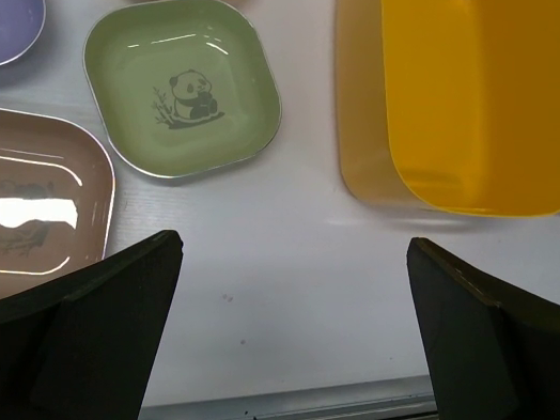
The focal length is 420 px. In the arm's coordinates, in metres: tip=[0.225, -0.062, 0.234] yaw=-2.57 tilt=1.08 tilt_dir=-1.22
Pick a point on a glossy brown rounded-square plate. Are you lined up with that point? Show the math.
Glossy brown rounded-square plate: pixel (39, 172)
Spot straight below the gripper: (206, 251)
Gap right in the picture ≈ -0.129 m
Gap up in the picture ≈ 0.058 m
Picture right, in the arm's axes = (cos(yaw), sin(yaw)) = (cos(-2.57), sin(-2.57)) = (-0.841, -0.541)
Picture up, in the arm's axes = (-sin(yaw), cos(yaw)) = (0.541, -0.841)
Move = gap right × picture right + gap up × picture up = -0.129 × (-0.841, -0.541) + 0.058 × (0.541, -0.841) = (0.140, 0.021) m
New position = tip + move = (0.225, -0.062) + (0.140, 0.021) = (0.365, -0.041) m
Length of the move = √(0.140² + 0.021²) = 0.142 m
Lined up (within 0.02 m)? 0.142 ≥ 0.02, so no
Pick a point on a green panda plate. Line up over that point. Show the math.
Green panda plate: pixel (182, 81)
Spot straight below the gripper: (206, 251)
Gap right in the picture ≈ -0.028 m
Gap up in the picture ≈ 0.147 m
Picture right, in the arm's axes = (cos(yaw), sin(yaw)) = (cos(-2.57), sin(-2.57)) = (-0.841, -0.541)
Picture up, in the arm's axes = (-sin(yaw), cos(yaw)) = (0.541, -0.841)
Move = gap right × picture right + gap up × picture up = -0.028 × (-0.841, -0.541) + 0.147 × (0.541, -0.841) = (0.103, -0.108) m
New position = tip + move = (0.225, -0.062) + (0.103, -0.108) = (0.328, -0.170) m
Length of the move = √(0.103² + (-0.108)²) = 0.149 m
Already lined up (within 0.02 m)? 0.149 ≥ 0.02, so no
